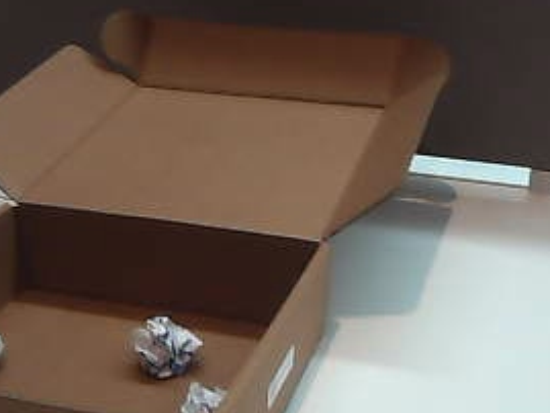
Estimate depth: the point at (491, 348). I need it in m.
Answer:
0.533
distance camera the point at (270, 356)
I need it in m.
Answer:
0.428
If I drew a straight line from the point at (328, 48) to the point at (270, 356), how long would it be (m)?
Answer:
0.332
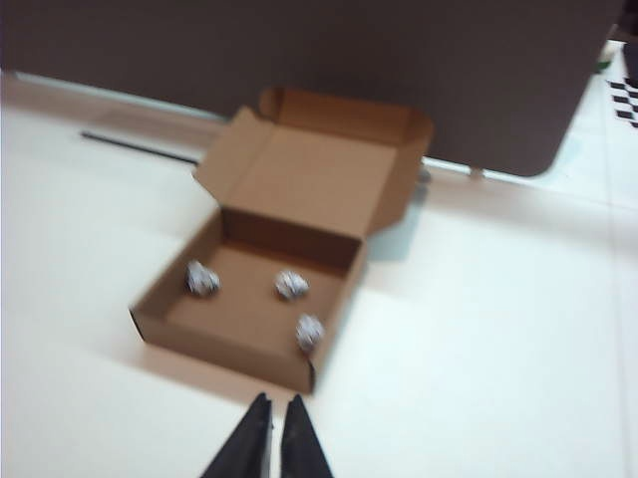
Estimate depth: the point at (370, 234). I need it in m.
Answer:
0.546
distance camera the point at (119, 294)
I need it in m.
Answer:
0.562
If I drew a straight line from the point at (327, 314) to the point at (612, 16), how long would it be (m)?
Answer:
0.476
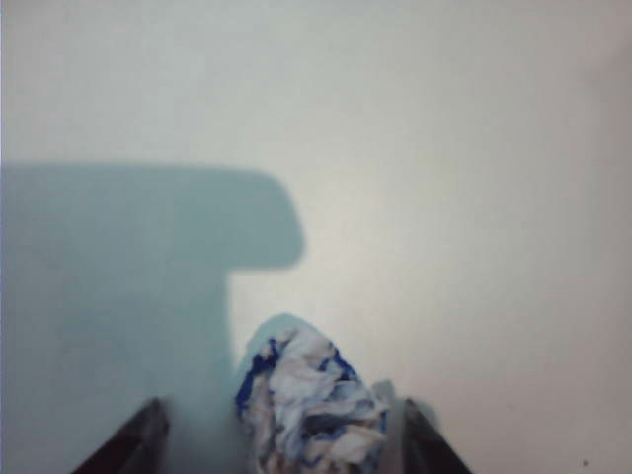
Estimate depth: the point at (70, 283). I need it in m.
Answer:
0.104
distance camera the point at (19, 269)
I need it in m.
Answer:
0.102
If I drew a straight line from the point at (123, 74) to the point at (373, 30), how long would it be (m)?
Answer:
0.062
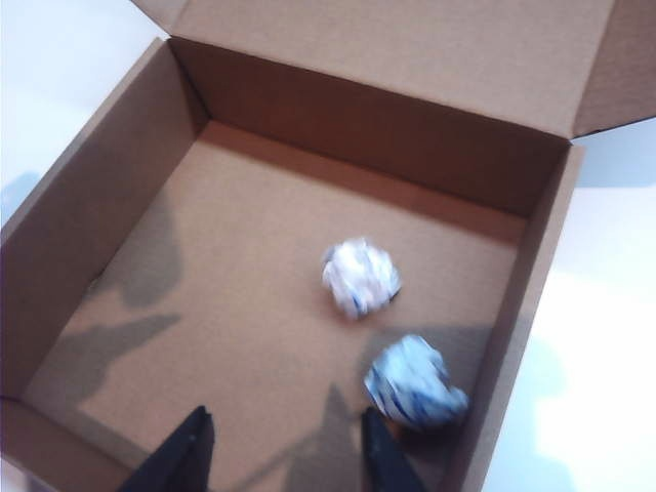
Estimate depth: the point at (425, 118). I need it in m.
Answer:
0.204
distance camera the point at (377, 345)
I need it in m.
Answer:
0.214
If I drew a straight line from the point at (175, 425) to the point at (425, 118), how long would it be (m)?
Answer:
0.177
